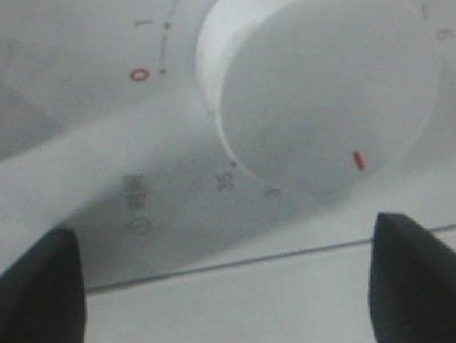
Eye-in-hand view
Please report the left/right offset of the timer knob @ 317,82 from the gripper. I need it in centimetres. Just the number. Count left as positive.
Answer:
-1.1
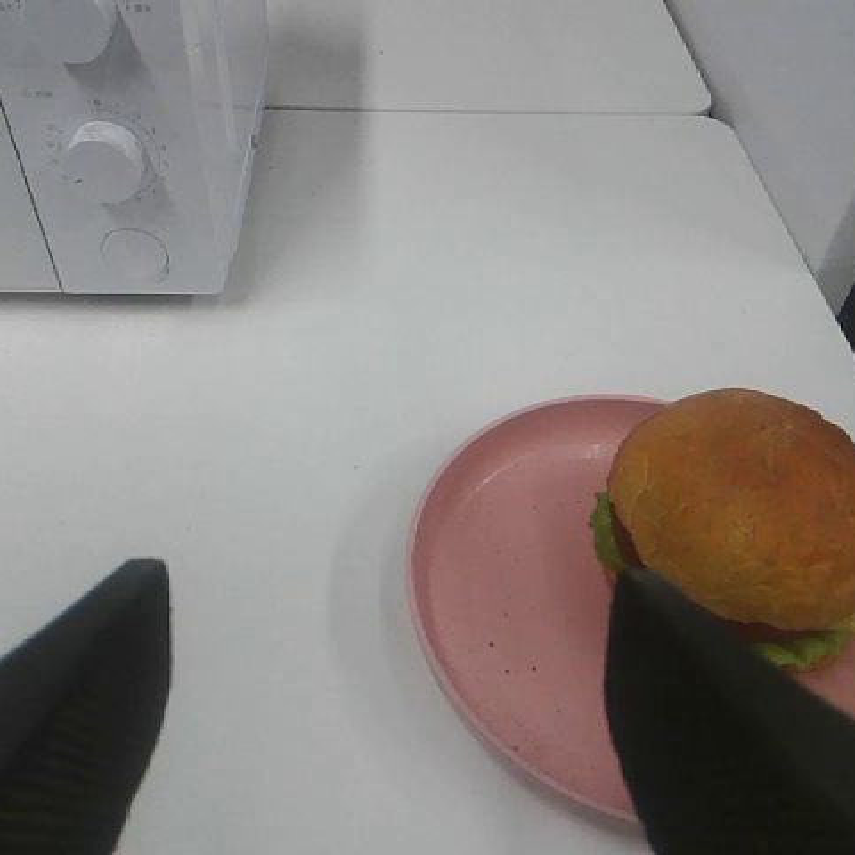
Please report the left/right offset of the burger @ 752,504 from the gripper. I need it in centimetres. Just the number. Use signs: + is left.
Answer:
-11.7
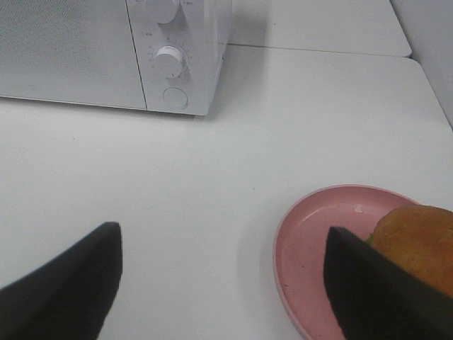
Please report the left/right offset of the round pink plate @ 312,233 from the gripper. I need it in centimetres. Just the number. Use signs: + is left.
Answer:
-9.6
